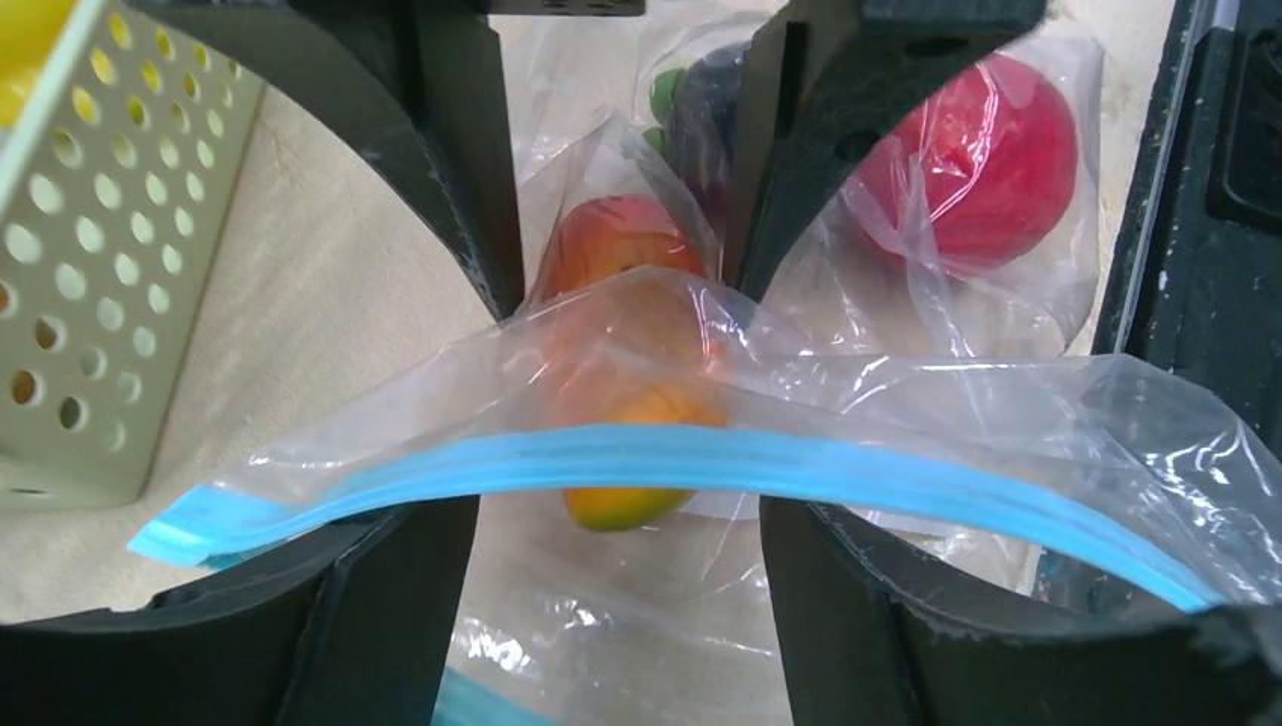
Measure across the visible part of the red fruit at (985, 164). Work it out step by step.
Real size ≈ 6.0 cm
Edge pixels: (930, 220), (1058, 92)
Size in pixels = √((1058 - 930)² + (220 - 92)²) = 181 px
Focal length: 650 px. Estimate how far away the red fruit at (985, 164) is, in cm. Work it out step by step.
Depth = focal length × real size / size in pixels = 650 × 6.0 / 181 = 21.5 cm
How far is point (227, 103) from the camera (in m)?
0.241
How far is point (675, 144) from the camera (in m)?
0.210
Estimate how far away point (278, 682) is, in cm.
6.8
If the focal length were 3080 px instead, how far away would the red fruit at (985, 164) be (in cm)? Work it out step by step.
Depth = focal length × real size / size in pixels = 3080 × 6.0 / 181 = 102.1 cm
